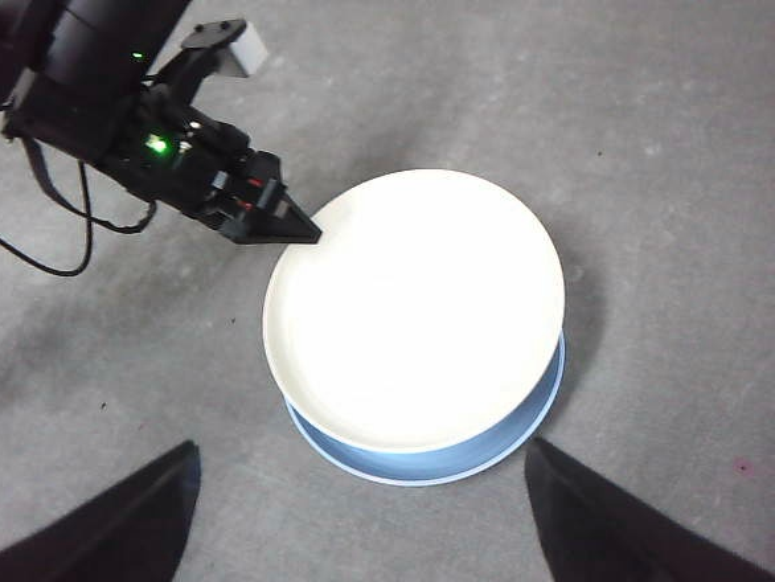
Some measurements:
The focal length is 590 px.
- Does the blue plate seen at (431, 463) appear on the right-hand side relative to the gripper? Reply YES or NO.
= YES
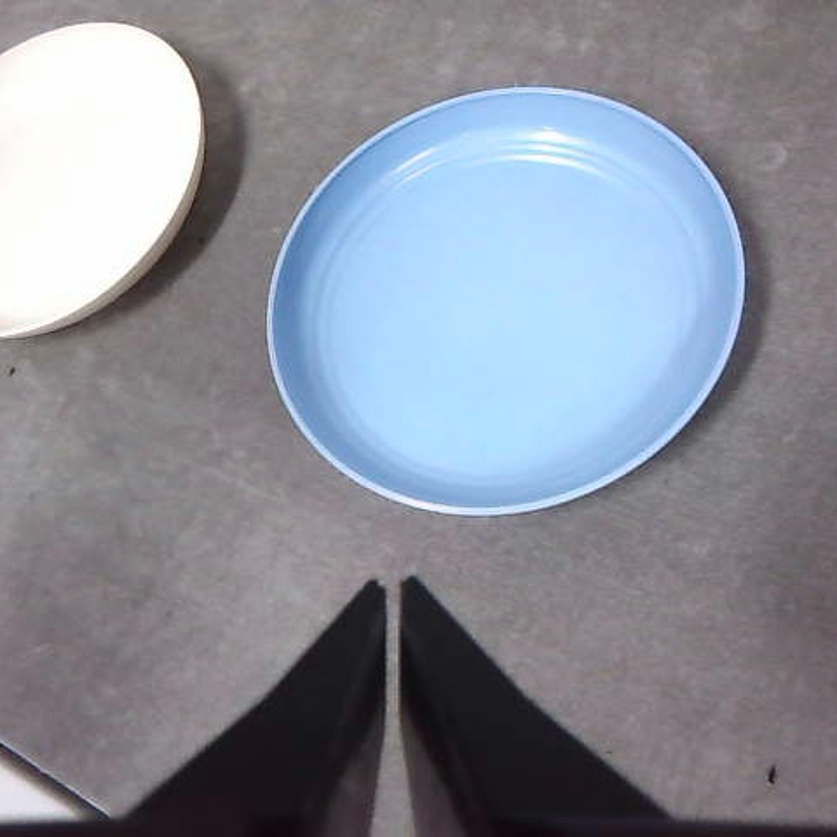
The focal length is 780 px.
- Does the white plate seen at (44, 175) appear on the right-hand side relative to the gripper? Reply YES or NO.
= NO
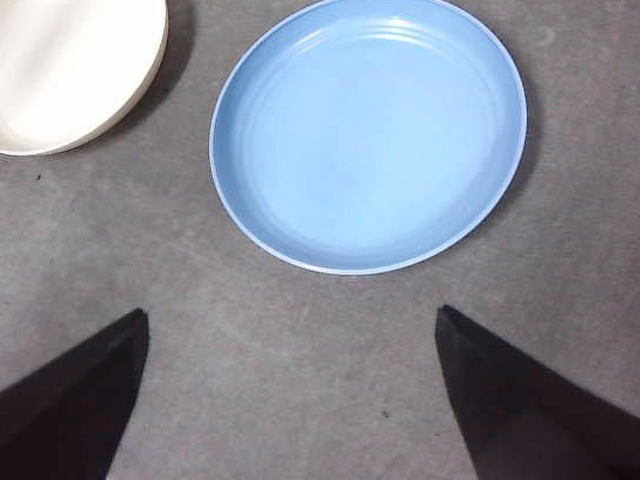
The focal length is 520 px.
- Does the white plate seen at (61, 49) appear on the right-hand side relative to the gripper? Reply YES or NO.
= NO
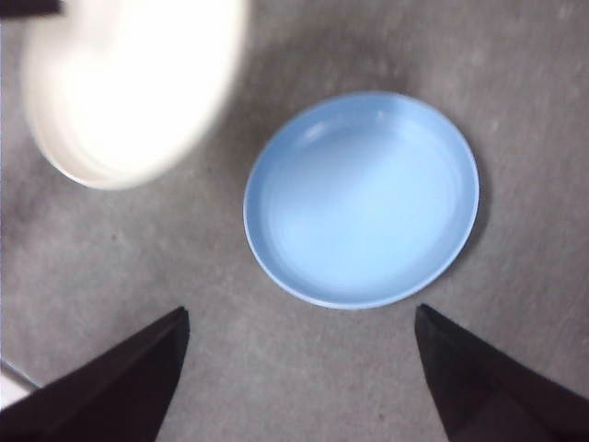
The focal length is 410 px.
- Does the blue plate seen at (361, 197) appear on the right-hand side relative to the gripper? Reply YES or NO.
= YES
